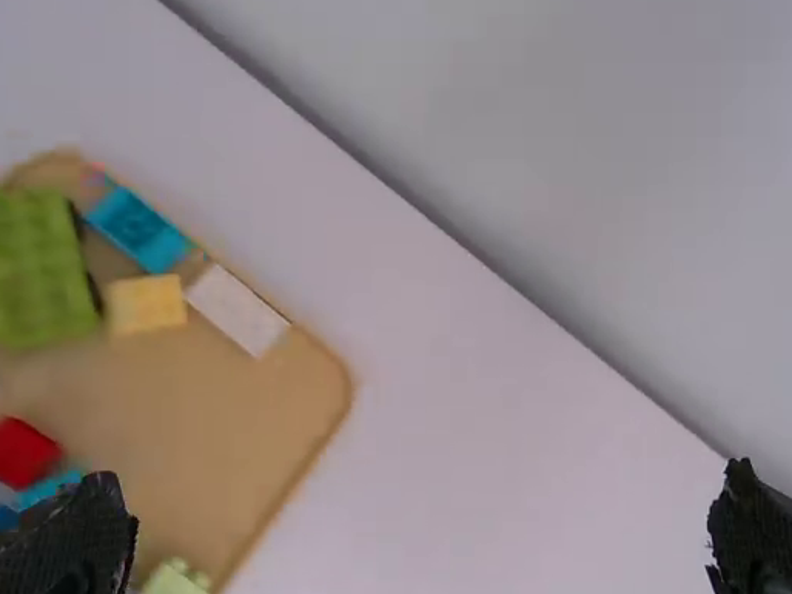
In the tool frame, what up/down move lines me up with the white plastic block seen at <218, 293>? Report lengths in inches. down 4.0
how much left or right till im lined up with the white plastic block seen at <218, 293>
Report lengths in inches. left 5.1
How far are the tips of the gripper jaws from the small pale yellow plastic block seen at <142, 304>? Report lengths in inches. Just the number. 12.7
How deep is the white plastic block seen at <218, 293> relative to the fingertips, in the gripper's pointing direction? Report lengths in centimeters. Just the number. 28.3
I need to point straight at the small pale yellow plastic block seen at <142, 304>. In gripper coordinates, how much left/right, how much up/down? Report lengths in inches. left 6.6 and down 3.8
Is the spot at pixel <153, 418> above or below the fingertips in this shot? above
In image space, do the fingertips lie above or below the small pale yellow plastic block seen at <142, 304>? below
